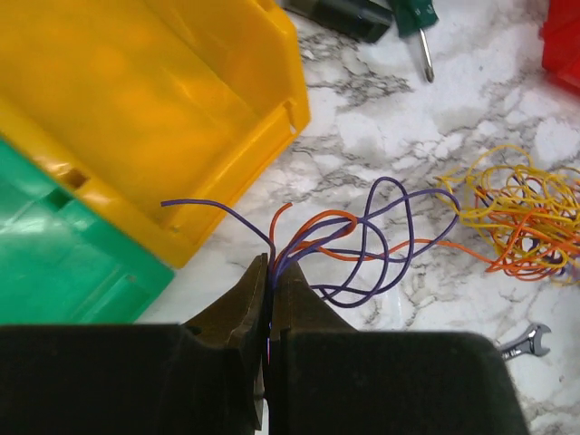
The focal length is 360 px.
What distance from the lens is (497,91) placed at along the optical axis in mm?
317

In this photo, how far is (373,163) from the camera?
0.269 meters

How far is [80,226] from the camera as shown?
13.3 cm

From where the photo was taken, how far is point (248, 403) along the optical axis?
0.064 m

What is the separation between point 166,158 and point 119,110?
0.038 meters

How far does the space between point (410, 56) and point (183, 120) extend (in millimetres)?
189

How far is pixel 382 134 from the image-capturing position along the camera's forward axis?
0.894ft

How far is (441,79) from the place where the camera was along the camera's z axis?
0.295 m

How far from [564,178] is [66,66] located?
42.1 cm

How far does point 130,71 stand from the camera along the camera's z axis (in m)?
0.210

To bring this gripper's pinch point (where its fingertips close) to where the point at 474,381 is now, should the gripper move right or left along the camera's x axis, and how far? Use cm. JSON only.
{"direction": "right", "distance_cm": 2.2}

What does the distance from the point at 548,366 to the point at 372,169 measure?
0.255m

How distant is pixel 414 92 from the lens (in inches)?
11.21

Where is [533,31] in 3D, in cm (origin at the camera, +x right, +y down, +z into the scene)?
(23.0, -18.2, 33.6)

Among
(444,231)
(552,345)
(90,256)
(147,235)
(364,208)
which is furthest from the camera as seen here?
(552,345)

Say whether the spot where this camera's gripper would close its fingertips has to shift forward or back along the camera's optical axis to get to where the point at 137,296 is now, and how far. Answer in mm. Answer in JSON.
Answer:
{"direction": "forward", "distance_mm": 26}

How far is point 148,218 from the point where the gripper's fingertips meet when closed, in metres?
0.059

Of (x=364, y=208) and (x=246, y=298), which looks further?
(x=364, y=208)

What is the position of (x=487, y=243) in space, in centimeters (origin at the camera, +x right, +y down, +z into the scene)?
(16.8, 1.9, 30.5)

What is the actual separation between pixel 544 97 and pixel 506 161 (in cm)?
8.5

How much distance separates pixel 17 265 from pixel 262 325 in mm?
171

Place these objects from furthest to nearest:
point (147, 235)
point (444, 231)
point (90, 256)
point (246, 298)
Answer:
point (444, 231) → point (90, 256) → point (147, 235) → point (246, 298)

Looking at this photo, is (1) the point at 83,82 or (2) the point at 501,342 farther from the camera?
(2) the point at 501,342

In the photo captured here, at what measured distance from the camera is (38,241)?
19.0 cm

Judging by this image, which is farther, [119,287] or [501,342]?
[501,342]

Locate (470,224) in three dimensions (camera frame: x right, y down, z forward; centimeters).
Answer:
(14.5, 0.2, 28.6)

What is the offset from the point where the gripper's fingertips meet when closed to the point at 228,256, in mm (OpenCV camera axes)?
(-35, 4, 79)
